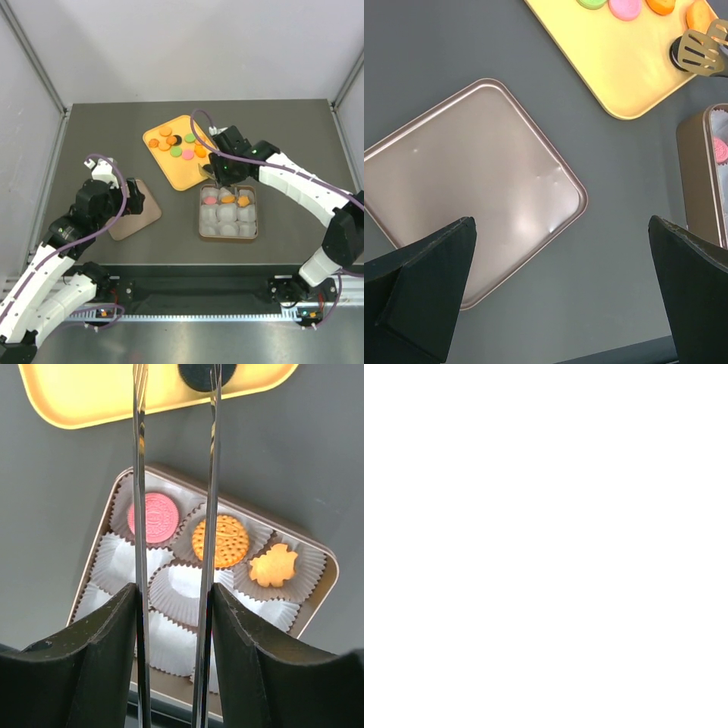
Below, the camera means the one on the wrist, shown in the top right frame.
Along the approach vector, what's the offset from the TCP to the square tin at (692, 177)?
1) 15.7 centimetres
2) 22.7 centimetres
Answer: 1
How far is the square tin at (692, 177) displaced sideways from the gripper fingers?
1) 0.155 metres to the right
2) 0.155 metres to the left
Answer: 1
